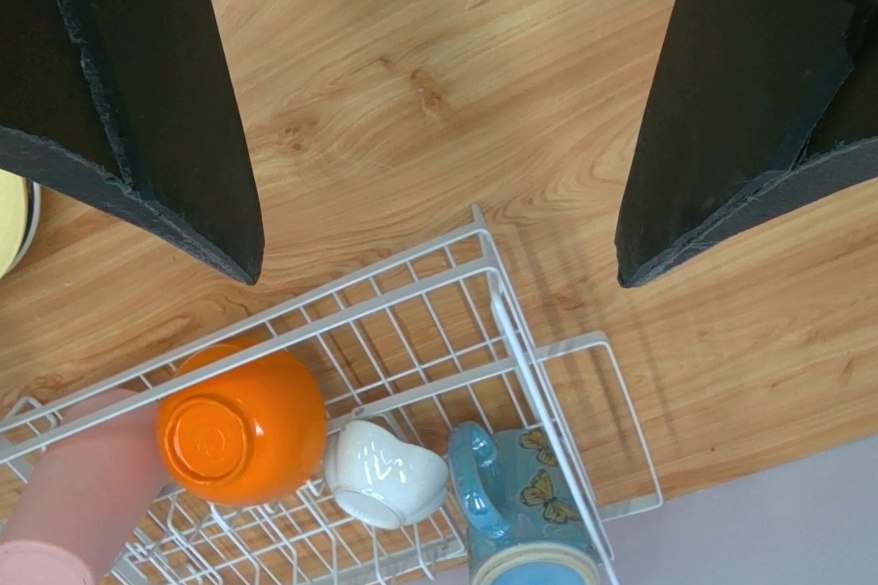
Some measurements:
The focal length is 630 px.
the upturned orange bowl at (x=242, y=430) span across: 104 mm.
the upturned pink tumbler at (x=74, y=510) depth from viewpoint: 375 mm.
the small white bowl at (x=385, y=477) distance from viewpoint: 425 mm.
